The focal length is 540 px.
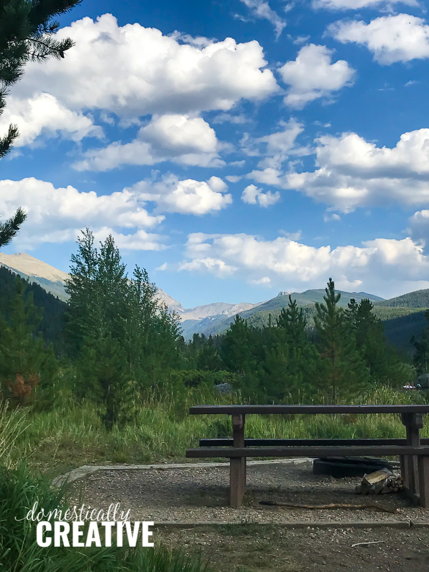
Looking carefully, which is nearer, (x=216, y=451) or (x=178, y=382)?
(x=216, y=451)

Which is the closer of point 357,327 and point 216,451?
point 216,451

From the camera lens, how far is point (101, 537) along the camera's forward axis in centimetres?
303

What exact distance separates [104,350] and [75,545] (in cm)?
522

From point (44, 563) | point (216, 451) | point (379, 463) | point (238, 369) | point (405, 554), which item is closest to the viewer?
point (44, 563)

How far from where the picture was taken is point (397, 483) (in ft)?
16.1

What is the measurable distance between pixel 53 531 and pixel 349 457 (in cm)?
387

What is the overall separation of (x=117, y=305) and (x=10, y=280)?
38.5 metres

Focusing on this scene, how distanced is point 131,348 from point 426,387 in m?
12.4

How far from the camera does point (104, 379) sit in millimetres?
7691

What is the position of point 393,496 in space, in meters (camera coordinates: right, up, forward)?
(1.60, -1.88, 4.82)

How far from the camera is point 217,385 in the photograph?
60.7 ft

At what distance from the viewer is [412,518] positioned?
13.8 feet

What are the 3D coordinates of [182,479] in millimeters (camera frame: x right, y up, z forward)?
(-336, -2007, 5598)

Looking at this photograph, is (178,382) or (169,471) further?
(178,382)

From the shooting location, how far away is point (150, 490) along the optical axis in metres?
5.02

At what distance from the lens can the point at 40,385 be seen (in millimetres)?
8742

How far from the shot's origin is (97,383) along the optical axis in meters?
7.66

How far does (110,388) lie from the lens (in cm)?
764

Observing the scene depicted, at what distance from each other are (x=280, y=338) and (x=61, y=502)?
935 centimetres

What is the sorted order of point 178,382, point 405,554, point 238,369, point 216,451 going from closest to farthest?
point 405,554, point 216,451, point 178,382, point 238,369

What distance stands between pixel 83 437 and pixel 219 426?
6.83 ft

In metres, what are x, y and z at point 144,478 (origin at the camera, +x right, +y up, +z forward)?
(-0.71, -1.96, 5.48)
